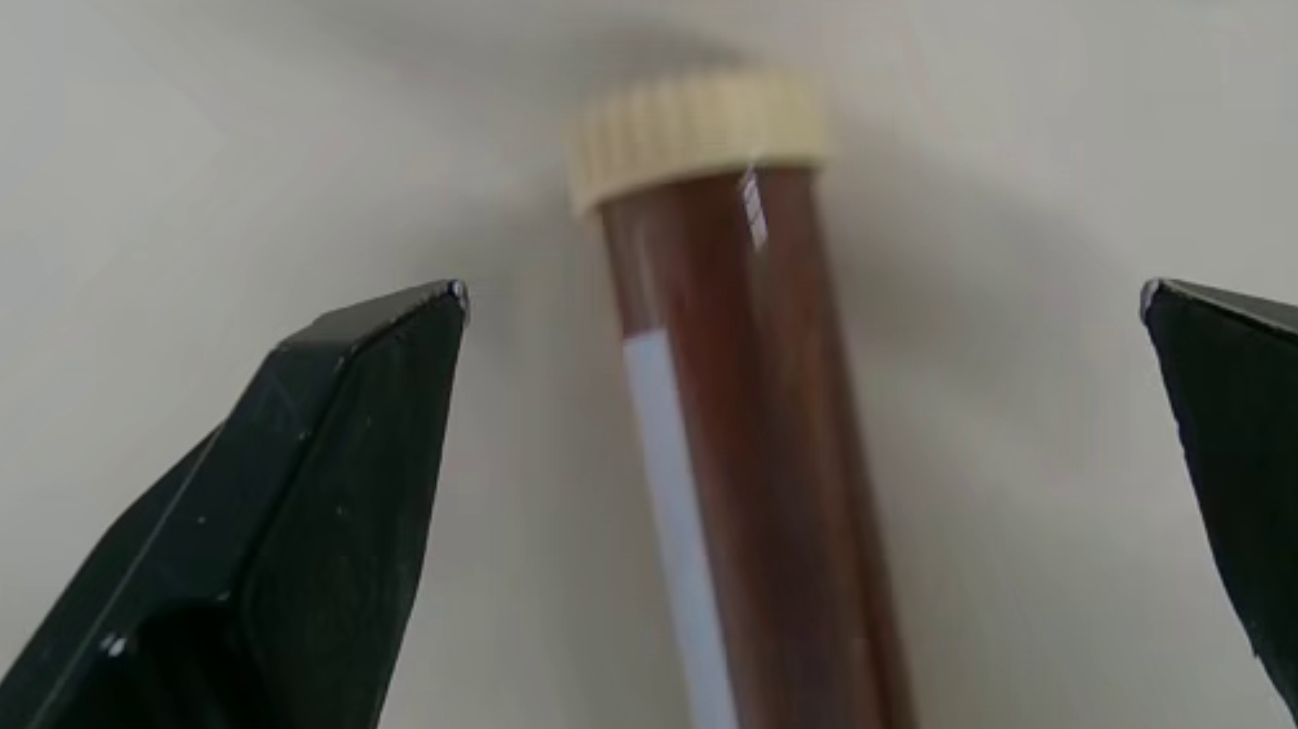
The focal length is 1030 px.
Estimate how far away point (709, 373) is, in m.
0.120
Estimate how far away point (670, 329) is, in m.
0.121
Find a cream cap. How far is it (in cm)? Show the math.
Position in the image: (717, 122)
Endpoints: (569, 157), (822, 104)
Apparent span = √((822 − 569)² + (157 − 104)²) = 258 px
True span ≈ 3.2 cm
Distance = focal length × true span ÷ apparent span = 1030 × 3.2 ÷ 258 = 12.8 cm
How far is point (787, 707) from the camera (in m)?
0.118
